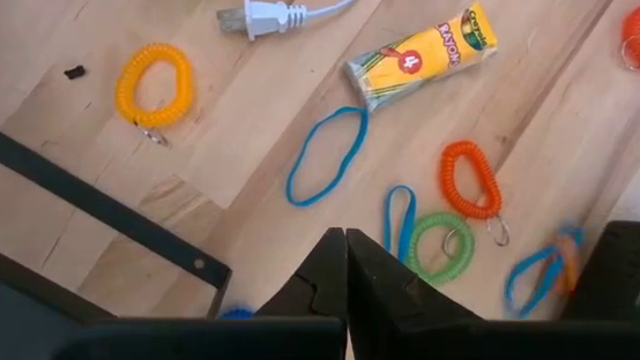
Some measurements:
depth of the yellow coil located at (x=155, y=84): 23 cm
depth of the tabletop located at (x=236, y=119): 24 cm
depth of the white plug located at (x=254, y=17): 22 cm
depth of the crayon box located at (x=421, y=57): 24 cm
depth of the spot at (x=460, y=104): 26 cm
